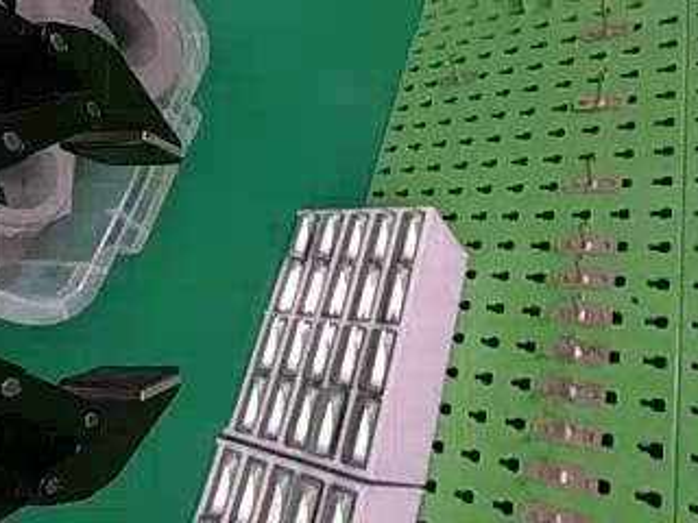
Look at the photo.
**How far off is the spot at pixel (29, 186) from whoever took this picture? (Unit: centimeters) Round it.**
38 centimeters

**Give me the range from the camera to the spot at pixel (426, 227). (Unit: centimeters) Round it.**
59 centimeters

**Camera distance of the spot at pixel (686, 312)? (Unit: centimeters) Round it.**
53 centimeters

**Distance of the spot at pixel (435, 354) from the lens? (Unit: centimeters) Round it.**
62 centimeters

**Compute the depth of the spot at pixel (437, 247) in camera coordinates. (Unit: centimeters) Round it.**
62 centimeters

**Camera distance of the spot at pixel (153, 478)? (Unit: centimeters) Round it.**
54 centimeters

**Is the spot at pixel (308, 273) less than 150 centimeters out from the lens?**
Yes

